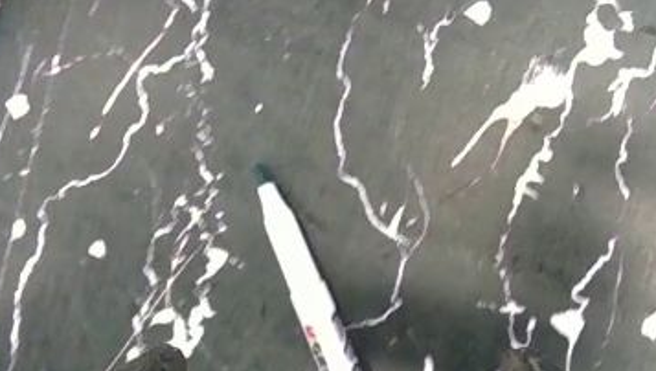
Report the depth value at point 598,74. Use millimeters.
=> 198 millimeters or so.
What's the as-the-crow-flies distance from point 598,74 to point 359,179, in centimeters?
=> Somewhere around 6.6 centimeters.
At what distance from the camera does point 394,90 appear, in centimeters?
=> 21.2 centimeters or so.
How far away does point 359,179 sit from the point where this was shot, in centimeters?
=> About 21.4 centimeters from the camera.
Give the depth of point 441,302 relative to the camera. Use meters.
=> Point 441,302 sits about 0.207 meters away.
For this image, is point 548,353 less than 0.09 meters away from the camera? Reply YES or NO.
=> NO
